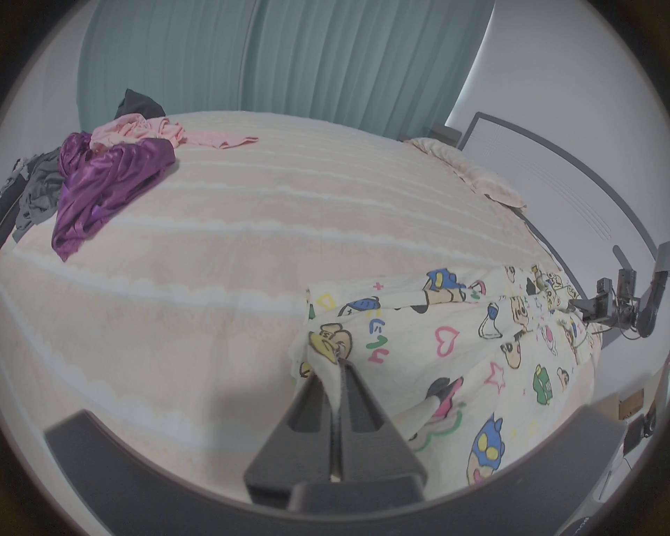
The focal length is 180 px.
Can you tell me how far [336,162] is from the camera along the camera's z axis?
0.323 meters

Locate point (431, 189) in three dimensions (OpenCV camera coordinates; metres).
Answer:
(0.228, -0.185, 0.373)

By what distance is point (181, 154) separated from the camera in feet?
0.795

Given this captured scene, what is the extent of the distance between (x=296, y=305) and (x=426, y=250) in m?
0.158

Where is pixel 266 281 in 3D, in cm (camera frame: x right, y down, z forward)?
(-4.7, 0.9, 12.1)

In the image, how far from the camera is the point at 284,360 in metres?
0.090

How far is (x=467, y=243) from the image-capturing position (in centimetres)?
24.5

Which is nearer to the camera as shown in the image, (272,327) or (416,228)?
(272,327)

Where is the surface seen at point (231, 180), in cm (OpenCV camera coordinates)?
(-13.4, -11.5, 20.4)

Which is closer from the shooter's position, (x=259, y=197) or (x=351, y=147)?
(x=259, y=197)

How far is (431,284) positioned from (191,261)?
183 mm

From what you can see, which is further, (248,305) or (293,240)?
(293,240)

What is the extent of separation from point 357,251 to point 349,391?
4.76 inches

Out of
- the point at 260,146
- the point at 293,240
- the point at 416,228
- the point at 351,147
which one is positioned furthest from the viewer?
the point at 351,147

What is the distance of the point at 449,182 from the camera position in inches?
19.95

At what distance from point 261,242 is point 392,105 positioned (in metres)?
1.561

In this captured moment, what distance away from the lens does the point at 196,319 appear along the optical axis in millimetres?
91

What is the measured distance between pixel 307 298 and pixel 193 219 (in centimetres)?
13.8

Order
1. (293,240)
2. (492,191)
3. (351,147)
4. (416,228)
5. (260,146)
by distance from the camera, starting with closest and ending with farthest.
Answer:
(293,240)
(416,228)
(260,146)
(351,147)
(492,191)

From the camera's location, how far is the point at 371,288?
4.50 inches

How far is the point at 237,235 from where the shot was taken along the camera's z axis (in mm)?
144

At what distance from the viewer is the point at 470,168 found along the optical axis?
0.614 m

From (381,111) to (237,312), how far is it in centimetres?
158.7
